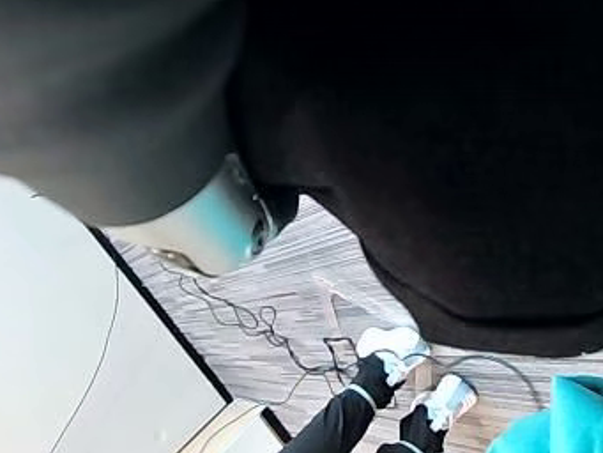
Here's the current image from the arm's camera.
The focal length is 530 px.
The spot at (x=128, y=393) or the spot at (x=152, y=199): which one is farther away from the camera?
Answer:
The spot at (x=128, y=393), I'd say.
Distance of the spot at (x=464, y=365) from the lens?
Answer:
Depth: 1.34m.
Next: depth of the spot at (x=43, y=317) minus depth of the spot at (x=239, y=190).
Answer:
1.82m farther.
